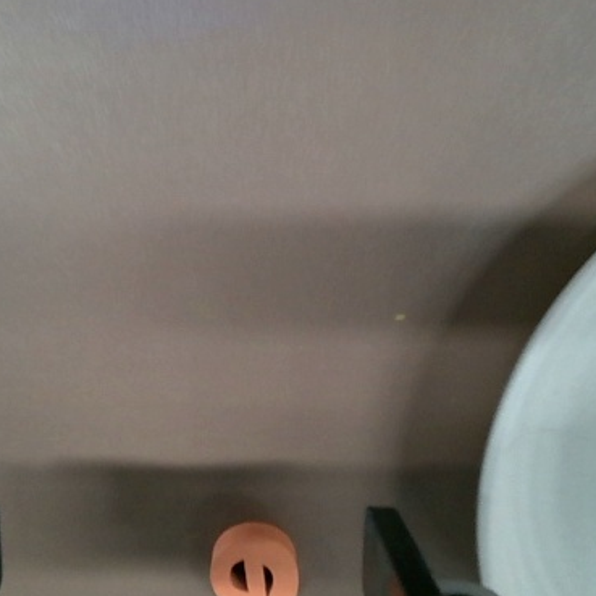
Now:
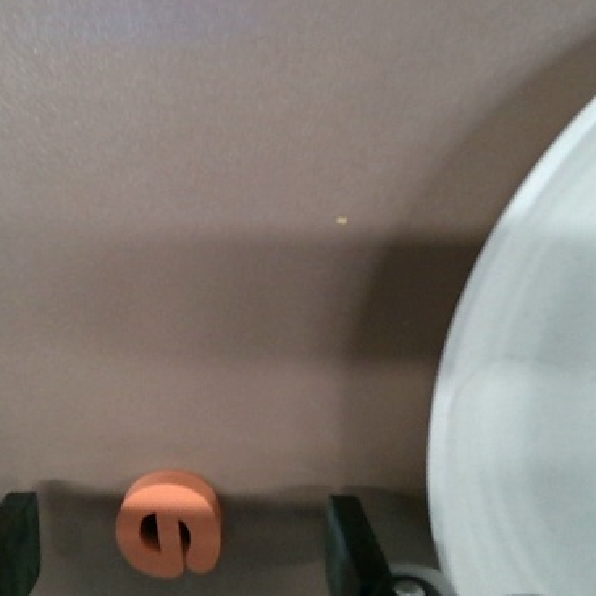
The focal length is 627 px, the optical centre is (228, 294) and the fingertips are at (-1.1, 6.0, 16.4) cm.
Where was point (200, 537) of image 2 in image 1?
[281, 579]
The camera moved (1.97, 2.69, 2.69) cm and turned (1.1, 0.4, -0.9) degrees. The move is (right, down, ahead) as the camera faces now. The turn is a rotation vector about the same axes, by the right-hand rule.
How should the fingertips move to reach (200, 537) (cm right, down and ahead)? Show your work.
Match in image 1: (281, 579)
Lens distortion: small
Without the rotation = (281, 579) rotated by (-1.1, -0.4, 0.9) degrees = (272, 594)
Shift in x = 272 − 200 = 72 px
Pixels from centre = 272 − 228 = 44 px
Depth = (focal length × move right − pixels from centre × move ahead) / shift = (627 × 1.97 − 44 × 2.69) / 72 = (1235.19 − 118.36) / 72 = 1116.83 / 72 = 15.5 cm
Right of the camera = (x − centre x) × depth / focal length = (200 − 228) × 15.5 / 627 = -0.7 cm
Down from the camera = (y − centre y) × depth / focal length = (537 − 294) × 15.5 / 627 = 6.0 cm
From the fingertips = (right, down, depth) − fingertips = (-0.7, 6.0, 15.5) − (-1.1, 6.0, 16.4) = (0.4, 0.0, -0.9) cm
Between the fingers? yes
